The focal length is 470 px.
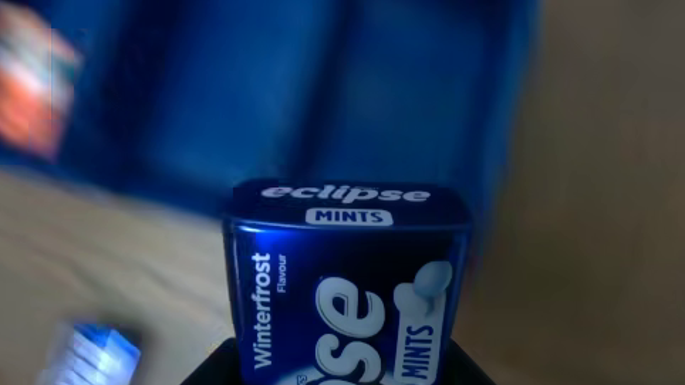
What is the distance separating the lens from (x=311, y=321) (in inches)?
2.50

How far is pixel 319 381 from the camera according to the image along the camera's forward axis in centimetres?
6.6

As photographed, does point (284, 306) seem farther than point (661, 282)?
No

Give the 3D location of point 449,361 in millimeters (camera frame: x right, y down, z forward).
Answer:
(16, 26, 71)

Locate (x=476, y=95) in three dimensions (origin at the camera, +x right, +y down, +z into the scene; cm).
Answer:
(8.3, -6.0, 28.7)

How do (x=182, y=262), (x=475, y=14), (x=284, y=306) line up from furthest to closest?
(x=182, y=262)
(x=475, y=14)
(x=284, y=306)

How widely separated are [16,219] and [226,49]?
0.563 ft

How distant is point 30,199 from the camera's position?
29.5 cm

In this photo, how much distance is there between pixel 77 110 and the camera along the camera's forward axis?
0.218 meters

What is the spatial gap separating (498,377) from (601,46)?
21.9 cm

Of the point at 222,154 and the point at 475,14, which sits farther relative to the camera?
the point at 222,154

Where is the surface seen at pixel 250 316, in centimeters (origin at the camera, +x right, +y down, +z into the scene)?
(-1.3, 1.7, 6.4)

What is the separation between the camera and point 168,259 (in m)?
0.286

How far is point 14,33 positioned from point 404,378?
30.2 cm

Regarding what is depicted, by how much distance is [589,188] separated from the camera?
285mm

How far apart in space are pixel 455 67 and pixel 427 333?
25.8 cm

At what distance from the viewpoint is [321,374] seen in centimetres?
6.5

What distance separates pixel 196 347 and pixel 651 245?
11.04 inches

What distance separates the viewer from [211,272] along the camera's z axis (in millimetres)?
284

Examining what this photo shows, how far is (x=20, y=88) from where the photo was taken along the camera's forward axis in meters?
0.258

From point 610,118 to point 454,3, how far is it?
0.127 meters

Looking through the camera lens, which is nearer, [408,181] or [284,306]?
[284,306]

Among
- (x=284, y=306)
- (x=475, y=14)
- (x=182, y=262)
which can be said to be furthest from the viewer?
(x=182, y=262)
